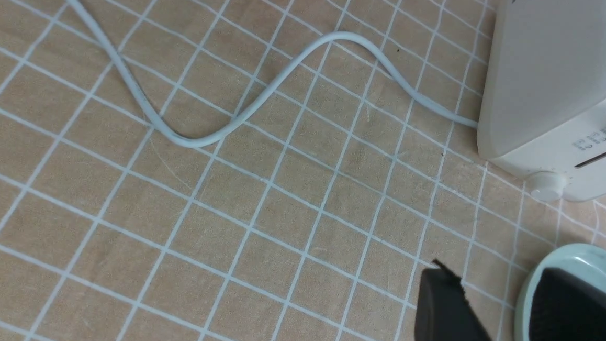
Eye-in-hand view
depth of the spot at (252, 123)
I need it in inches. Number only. 15.1
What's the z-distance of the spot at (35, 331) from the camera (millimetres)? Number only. 281
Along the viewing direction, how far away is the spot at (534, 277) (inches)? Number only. 17.5
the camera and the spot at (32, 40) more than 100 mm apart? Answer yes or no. yes
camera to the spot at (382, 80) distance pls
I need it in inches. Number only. 18.1
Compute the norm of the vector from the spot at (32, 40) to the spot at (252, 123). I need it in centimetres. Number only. 16.2
